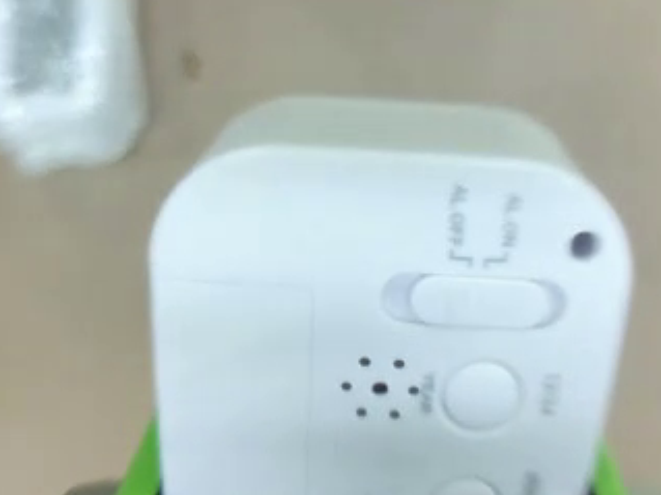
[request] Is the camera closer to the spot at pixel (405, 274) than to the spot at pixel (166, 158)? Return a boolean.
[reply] True
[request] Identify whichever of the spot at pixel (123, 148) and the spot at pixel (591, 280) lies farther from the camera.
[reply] spot at pixel (123, 148)
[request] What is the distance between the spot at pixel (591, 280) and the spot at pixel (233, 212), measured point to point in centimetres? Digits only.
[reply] 5
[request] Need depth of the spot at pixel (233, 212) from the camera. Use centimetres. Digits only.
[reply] 9
